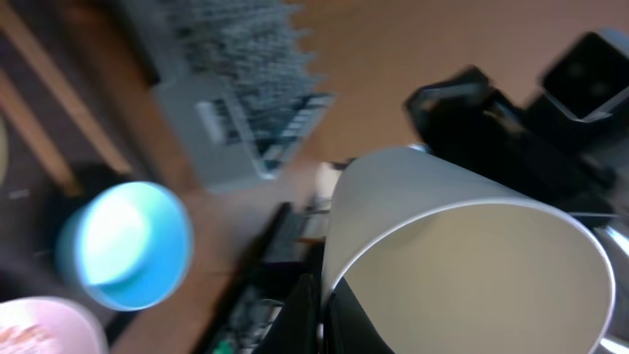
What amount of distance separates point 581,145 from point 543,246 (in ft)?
0.505

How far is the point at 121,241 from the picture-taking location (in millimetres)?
330

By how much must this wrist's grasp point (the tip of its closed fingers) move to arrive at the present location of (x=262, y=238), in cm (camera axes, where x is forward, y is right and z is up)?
(49.8, -9.9, -7.9)

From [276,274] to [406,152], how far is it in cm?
41.1

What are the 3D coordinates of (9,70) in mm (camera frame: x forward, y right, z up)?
(266, -258, 90)

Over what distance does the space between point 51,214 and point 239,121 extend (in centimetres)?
21.4

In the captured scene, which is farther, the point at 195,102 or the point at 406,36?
the point at 406,36

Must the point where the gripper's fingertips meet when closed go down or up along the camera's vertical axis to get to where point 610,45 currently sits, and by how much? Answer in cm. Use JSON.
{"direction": "up", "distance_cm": 11.0}

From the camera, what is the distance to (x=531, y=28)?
2.367 feet

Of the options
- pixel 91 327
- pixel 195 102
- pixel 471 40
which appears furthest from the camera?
pixel 471 40

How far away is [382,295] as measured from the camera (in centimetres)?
14.7

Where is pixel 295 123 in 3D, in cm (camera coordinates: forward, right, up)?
(64.3, -4.3, 10.9)

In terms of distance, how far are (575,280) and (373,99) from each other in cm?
82.7

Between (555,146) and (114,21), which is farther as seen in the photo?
(114,21)

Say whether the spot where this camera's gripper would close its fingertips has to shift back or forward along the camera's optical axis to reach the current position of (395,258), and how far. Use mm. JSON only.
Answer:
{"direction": "forward", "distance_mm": 62}

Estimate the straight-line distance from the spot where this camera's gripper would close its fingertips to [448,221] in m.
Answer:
0.083

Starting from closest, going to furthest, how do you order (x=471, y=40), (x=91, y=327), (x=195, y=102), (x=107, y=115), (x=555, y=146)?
(x=555, y=146), (x=91, y=327), (x=107, y=115), (x=195, y=102), (x=471, y=40)

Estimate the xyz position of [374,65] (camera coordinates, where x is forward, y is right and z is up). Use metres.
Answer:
(0.843, 0.153, 0.296)

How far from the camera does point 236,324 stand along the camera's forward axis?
454mm

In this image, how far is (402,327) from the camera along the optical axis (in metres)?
0.135

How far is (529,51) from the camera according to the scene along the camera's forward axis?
745 mm

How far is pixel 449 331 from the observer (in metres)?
0.131

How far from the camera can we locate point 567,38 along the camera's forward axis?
71.6cm

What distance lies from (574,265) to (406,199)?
0.066 m

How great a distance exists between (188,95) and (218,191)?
14.5cm

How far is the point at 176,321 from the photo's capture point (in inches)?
15.12

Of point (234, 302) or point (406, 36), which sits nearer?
point (234, 302)
